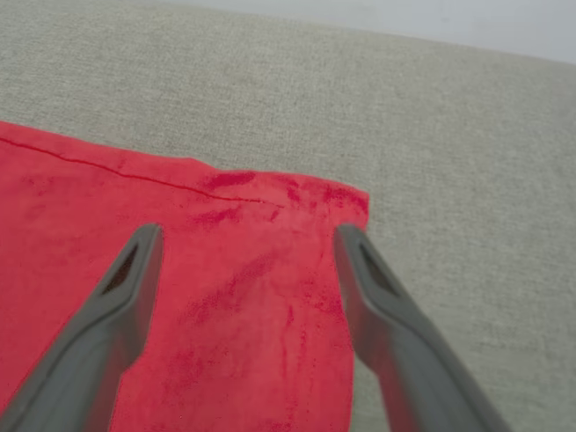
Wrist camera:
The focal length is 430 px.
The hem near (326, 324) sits 6.2 in from the camera.
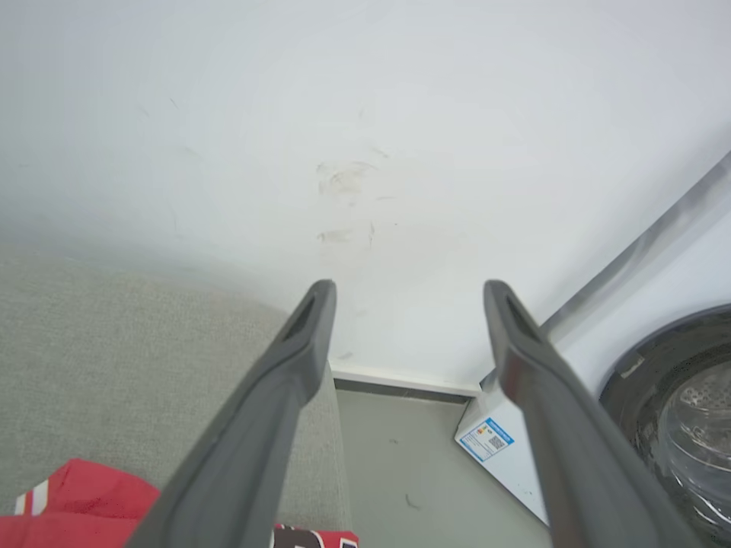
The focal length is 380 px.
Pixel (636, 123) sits 19.2 in from the camera.
